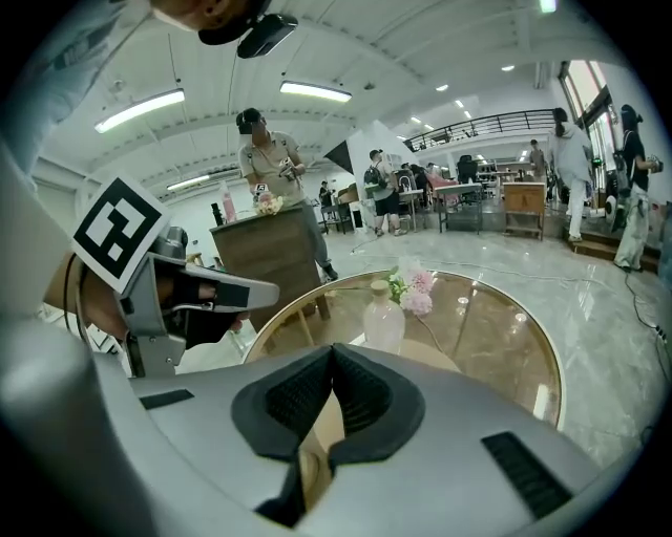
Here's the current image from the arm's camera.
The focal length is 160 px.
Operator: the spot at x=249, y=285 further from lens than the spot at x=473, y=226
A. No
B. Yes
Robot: A. No
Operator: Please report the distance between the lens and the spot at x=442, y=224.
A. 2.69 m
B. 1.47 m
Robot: A. 2.69 m
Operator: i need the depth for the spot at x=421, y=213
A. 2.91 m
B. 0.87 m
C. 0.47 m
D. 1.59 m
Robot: A. 2.91 m
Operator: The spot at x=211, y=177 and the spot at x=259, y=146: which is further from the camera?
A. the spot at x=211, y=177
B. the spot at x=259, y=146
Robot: A. the spot at x=211, y=177
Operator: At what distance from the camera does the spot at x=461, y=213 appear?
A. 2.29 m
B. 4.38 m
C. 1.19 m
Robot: A. 2.29 m
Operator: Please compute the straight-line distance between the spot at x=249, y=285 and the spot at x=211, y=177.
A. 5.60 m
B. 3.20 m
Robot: A. 5.60 m
